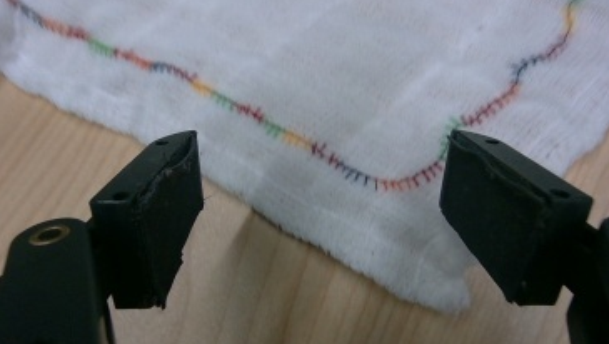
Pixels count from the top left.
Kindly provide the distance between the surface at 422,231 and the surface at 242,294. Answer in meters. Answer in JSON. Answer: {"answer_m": 0.059}
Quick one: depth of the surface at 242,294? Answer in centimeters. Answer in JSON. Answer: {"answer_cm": 11.3}
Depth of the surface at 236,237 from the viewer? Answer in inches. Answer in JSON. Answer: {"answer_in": 4.7}
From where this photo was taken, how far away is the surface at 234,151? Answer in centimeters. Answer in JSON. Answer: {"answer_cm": 12.8}
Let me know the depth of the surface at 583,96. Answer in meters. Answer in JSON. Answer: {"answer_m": 0.122}
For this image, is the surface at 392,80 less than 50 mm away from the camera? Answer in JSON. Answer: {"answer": false}
